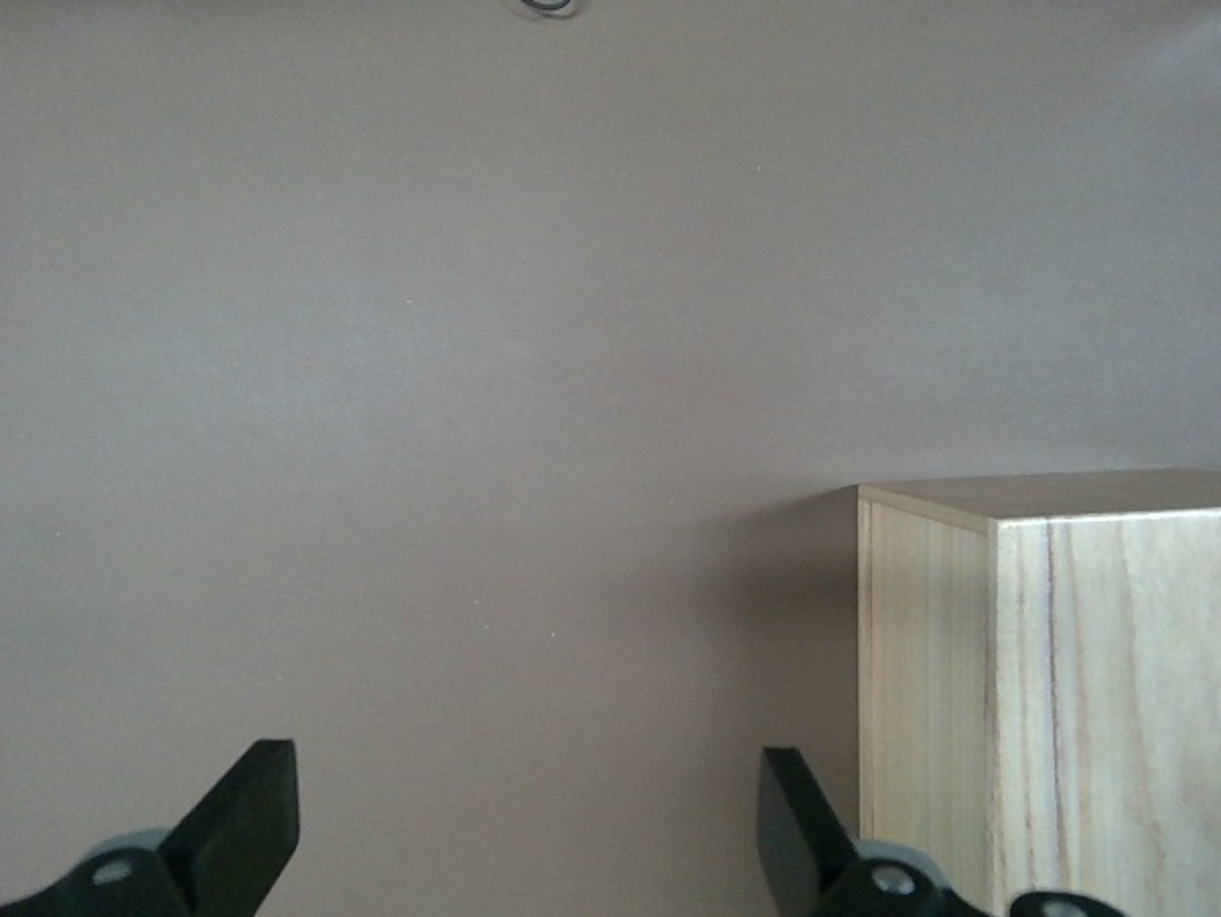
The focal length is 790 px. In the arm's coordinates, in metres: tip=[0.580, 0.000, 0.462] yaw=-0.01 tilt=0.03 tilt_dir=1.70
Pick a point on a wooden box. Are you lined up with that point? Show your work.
Wooden box: pixel (1059, 672)
Going straight down, the gripper lands at: (569, 538)
Gap right in the image ≈ 0.269 m
Gap up in the image ≈ -0.056 m
Image right, in the arm's axes = (cos(yaw), sin(yaw)) = (cos(-0.01), sin(-0.01)) = (1.000, -0.010)
Image up, in the arm's axes = (-sin(yaw), cos(yaw)) = (0.010, 1.000)
Move = gap right × image right + gap up × image up = 0.269 × (1.000, -0.010) + (-0.056) × (0.010, 1.000) = (0.268, -0.059) m
Goal = tip + move = (0.580, 0.000) + (0.268, -0.059) = (0.848, -0.059) m
Length of the move = √(0.268² + (-0.059)²) = 0.274 m
Lined up (within 0.02 m)? 0.274 ≥ 0.02, so no
